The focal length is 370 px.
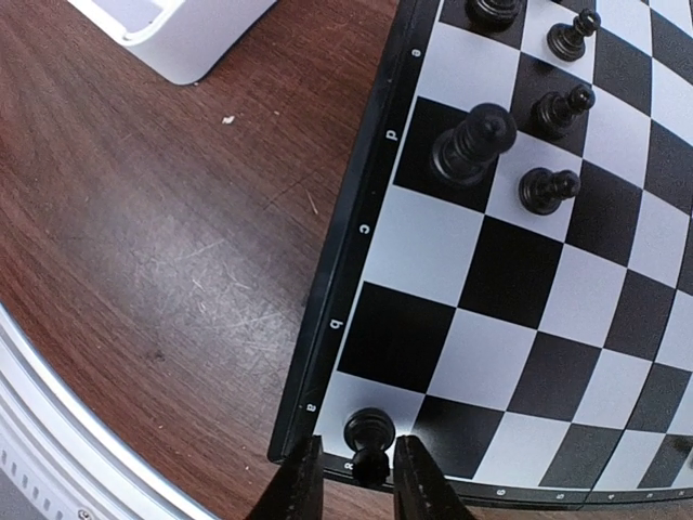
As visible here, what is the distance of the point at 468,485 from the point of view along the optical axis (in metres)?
0.119

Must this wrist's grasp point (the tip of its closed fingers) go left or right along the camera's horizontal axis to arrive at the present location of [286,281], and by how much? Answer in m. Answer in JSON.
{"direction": "left", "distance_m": 0.026}

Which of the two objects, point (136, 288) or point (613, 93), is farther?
point (136, 288)

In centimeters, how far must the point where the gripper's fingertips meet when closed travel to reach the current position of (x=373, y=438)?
1.4

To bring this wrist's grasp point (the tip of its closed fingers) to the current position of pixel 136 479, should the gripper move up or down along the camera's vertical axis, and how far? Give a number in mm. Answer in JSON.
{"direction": "down", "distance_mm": 59}

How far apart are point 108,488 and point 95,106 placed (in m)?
0.197

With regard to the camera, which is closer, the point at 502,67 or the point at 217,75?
the point at 502,67

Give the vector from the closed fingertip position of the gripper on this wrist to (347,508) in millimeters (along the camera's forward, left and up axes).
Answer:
(46, 4, -57)

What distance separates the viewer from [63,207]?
0.136 m

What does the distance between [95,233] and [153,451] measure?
0.344 ft

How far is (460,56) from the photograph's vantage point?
11.0 centimetres

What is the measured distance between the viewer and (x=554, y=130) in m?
0.107

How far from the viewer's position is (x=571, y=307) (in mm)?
113

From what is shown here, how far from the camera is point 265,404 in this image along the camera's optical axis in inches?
5.36

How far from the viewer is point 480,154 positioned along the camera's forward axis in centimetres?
8.3

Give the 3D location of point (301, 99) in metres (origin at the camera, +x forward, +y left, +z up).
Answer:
(0.129, 0.019, 0.060)

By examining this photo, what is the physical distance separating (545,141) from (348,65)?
7.8 centimetres

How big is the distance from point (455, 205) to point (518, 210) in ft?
0.072

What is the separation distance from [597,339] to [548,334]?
0.075ft

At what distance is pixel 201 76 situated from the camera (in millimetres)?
127

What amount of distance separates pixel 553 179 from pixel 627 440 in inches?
4.77

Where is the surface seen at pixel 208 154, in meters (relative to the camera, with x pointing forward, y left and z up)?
(0.132, 0.056, 0.040)

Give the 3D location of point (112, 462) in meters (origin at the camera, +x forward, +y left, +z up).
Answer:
(0.142, 0.124, -0.106)

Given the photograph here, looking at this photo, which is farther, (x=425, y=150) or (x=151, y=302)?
(x=151, y=302)

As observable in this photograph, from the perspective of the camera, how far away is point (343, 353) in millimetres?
117
